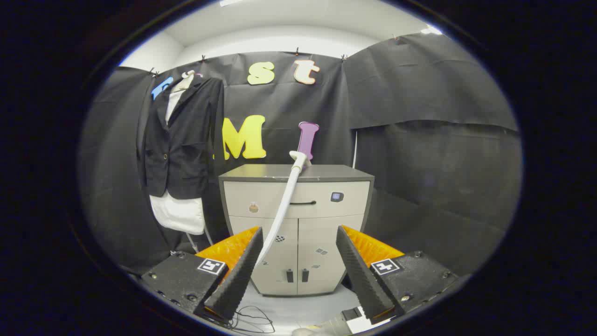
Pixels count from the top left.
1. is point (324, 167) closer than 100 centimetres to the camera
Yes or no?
yes
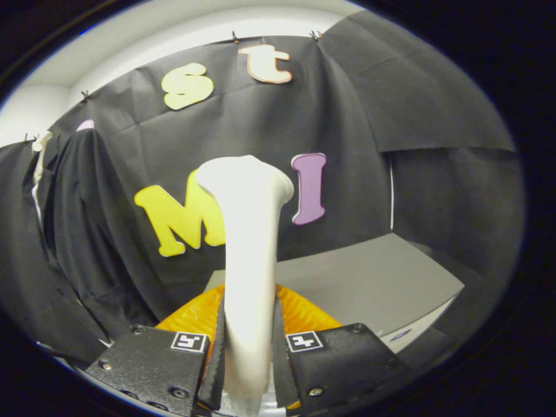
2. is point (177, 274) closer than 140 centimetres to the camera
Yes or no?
yes
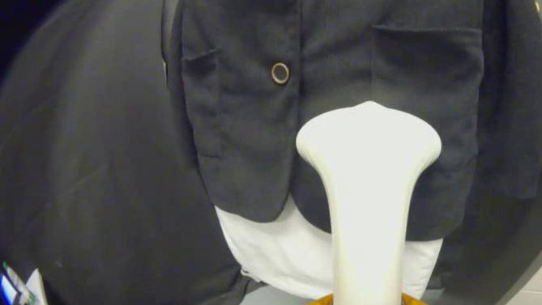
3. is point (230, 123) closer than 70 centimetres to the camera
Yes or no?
yes
